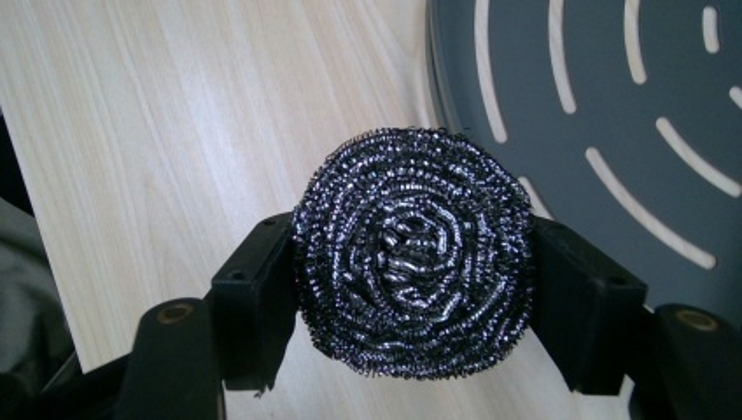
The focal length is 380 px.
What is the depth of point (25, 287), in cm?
29.2
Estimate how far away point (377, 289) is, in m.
0.073
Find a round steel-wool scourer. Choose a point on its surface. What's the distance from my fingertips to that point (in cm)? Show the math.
Where the fingertips would meet: at (400, 231), depth ~ 11.2 cm
Round steel-wool scourer: at (413, 219), depth ~ 7.5 cm
Ahead = object depth - fingertip depth = 7.5 - 11.2 = -3.7 cm
Right of the fingertips ~ 0.0 cm
Down from the fingertips ~ -0.5 cm
Distance = sqrt(ahead**2 + right**2 + down**2) = sqrt((-3.7)**2 + 0.0**2 + (-0.5)**2) = 3.7 cm
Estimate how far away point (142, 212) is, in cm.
21.6
